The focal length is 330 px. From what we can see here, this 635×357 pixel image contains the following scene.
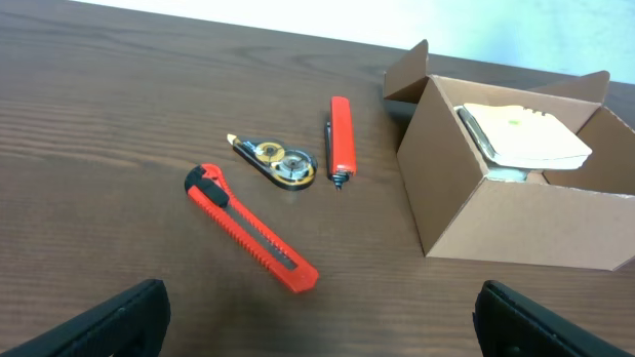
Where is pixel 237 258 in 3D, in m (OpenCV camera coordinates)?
(-0.061, 0.060, 0.252)

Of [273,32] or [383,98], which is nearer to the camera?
[383,98]

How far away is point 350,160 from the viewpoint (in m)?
0.311

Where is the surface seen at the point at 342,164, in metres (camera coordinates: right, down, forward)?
(0.023, -0.013, 0.308)

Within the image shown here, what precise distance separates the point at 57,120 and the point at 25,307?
19.4 centimetres

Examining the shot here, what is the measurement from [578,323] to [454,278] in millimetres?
102

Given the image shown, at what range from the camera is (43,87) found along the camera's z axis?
35.4cm

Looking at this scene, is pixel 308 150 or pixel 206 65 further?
pixel 206 65

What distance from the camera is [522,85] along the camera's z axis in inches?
23.38

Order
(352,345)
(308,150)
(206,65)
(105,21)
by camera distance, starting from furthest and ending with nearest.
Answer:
(105,21) > (206,65) > (308,150) > (352,345)

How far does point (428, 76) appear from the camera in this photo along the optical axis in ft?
1.036

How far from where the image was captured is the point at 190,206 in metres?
0.278

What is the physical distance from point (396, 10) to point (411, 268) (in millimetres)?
464

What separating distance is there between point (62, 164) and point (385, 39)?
52.0 centimetres

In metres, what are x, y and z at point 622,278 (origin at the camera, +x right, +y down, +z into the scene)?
(0.285, 0.094, 0.305)

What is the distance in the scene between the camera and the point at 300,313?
0.230 metres

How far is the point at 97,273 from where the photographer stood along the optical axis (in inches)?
8.88

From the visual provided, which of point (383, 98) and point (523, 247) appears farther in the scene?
point (383, 98)

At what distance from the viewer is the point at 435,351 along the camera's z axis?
227 millimetres

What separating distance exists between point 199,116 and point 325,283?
0.757ft

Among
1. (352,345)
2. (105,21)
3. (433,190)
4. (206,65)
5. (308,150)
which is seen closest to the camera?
(352,345)

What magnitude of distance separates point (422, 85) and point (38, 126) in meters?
0.373

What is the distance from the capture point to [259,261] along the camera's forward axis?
25.3 centimetres
